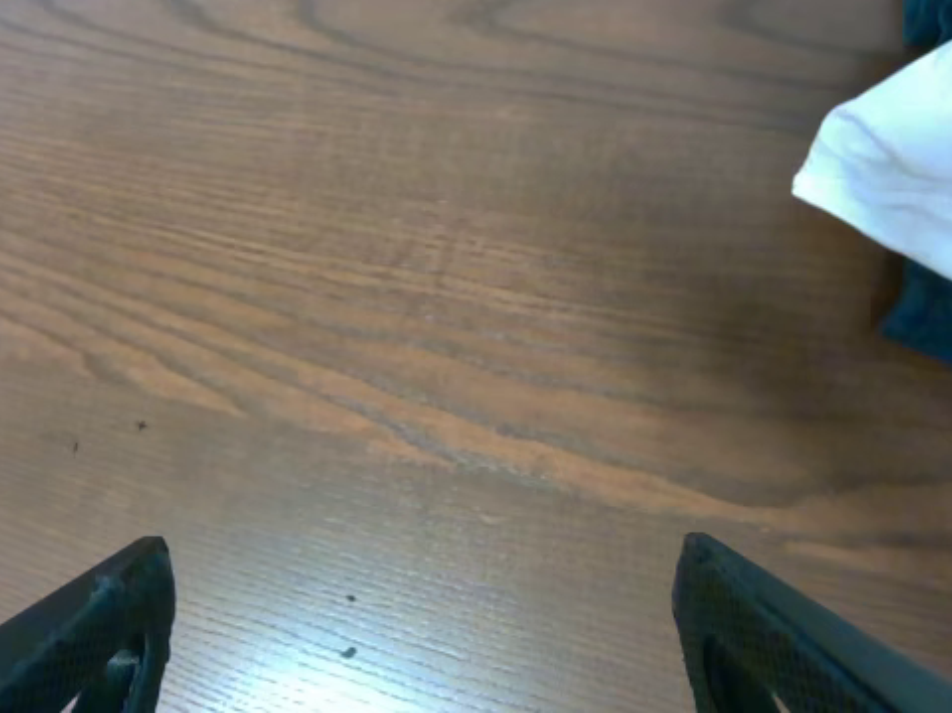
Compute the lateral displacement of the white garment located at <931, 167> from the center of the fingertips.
right by 18.4 centimeters

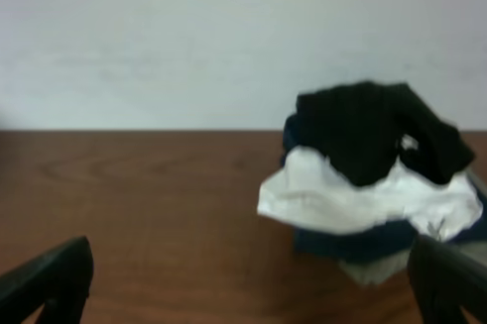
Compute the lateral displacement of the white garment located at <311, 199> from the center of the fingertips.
right by 7.7 centimeters

